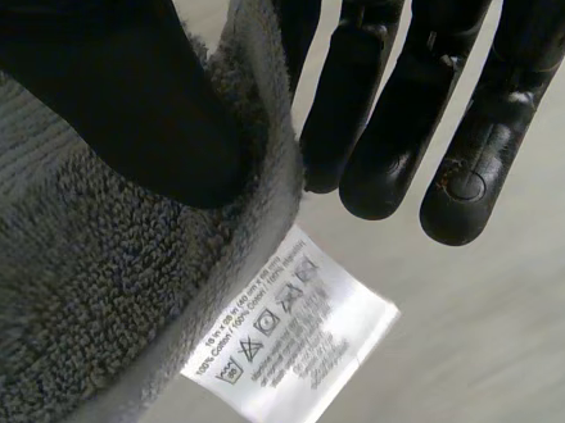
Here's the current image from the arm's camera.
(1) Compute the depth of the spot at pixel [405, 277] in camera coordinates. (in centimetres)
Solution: 54.4 cm or so.
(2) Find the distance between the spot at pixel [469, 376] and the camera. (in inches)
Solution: 20.8 in.
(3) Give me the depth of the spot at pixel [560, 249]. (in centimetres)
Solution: Estimated at 55.6 cm.
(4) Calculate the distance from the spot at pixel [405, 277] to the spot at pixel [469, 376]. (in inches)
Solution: Straight line: 5.0 in.
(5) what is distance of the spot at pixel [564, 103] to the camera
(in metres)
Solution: That's 0.585 m.
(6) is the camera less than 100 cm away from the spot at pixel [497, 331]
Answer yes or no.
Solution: Yes
